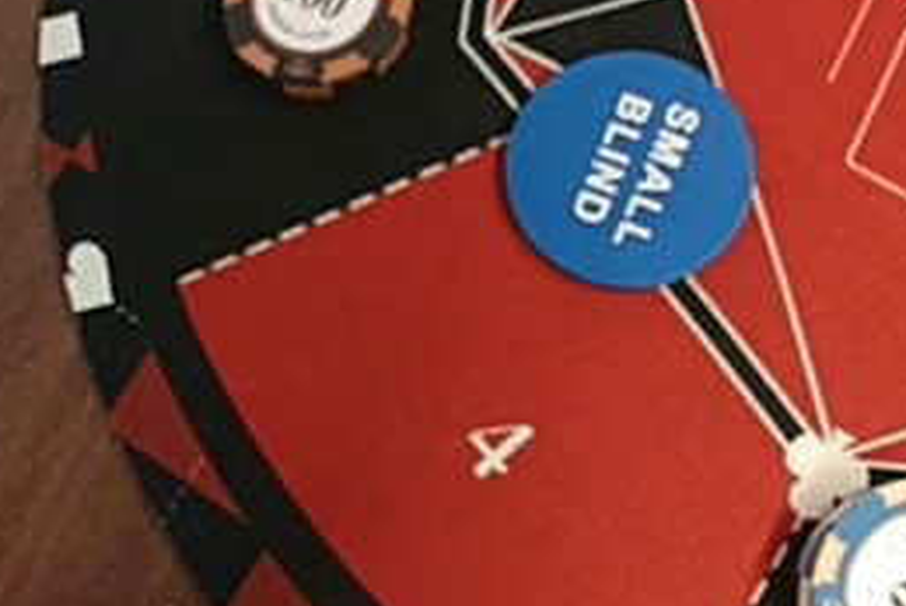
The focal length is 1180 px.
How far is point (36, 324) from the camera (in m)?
0.247
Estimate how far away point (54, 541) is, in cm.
23.1
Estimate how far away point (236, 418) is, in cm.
22.9
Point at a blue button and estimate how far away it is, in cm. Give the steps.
Pixel: (627, 155)
Edges: (545, 255), (716, 84)
Size in the image = √((716 - 545)² + (255 - 84)²) = 242 px
Physical size ≈ 4.9 cm
Distance = focal length × physical size / size in the image = 1180 × 4.9 / 242 = 23.9 cm
